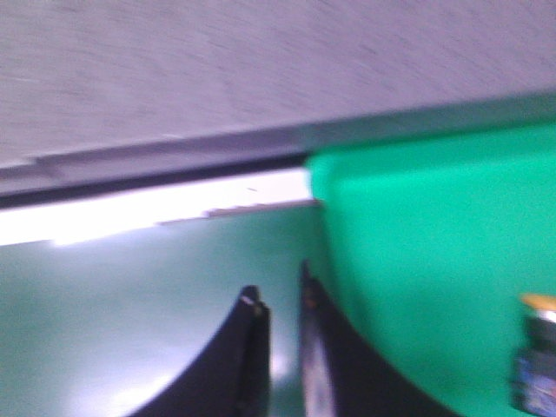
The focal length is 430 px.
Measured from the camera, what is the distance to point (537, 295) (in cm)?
31.7

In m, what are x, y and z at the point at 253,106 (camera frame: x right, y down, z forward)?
(-0.014, -0.060, 0.279)

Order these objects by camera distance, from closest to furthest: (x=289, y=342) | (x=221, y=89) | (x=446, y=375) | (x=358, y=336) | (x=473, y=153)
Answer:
(x=358, y=336) < (x=289, y=342) < (x=221, y=89) < (x=446, y=375) < (x=473, y=153)

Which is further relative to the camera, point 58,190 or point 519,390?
point 58,190

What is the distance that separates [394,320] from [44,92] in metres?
0.295

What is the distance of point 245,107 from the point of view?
27.9cm

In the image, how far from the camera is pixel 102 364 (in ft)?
0.841

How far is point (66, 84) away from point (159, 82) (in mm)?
64

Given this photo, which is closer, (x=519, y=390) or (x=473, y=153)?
(x=519, y=390)

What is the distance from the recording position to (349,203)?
0.347m

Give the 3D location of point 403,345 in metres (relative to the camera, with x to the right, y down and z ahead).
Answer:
(0.094, 0.107, 0.314)

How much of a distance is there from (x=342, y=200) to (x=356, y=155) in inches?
1.53

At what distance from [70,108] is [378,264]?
0.248 metres

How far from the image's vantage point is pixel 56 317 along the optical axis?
0.265 meters

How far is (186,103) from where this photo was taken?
283 mm

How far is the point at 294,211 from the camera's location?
0.278 meters

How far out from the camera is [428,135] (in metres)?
0.327

